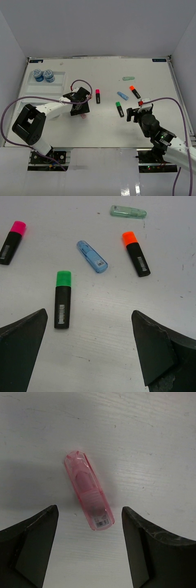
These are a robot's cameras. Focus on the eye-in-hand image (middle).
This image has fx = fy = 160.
I'd like the distance from the camera to the green-capped highlighter at <63, 299>.
The depth is 0.269m.
closest to cam between the surface at <171, 248> and the surface at <109, 286>?
The surface at <109, 286> sits closer.
Need the farther of the surface at <18, 269> and the surface at <59, 214> from the camera.
The surface at <59, 214>.
The surface at <74, 207> or the surface at <161, 373>: which one is nearer the camera?
The surface at <161, 373> sits closer.
From the camera's point of view, is the surface at <152, 251> more than 0.2m away?
yes
Tell me how far it is between the surface at <74, 207> and the green-capped highlighter at <63, 299>.
approx 0.254m
